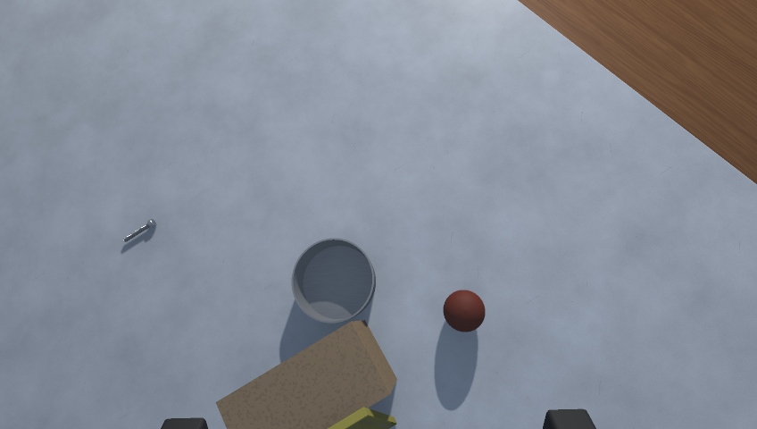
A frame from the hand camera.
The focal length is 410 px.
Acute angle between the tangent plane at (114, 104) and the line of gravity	90°
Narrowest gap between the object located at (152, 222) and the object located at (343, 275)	14.6 cm
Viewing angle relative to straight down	15°
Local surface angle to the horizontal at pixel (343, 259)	0°
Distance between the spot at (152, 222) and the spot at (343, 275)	18.3 cm
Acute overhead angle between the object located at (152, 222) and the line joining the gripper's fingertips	31°
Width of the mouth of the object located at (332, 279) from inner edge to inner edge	6.4 cm
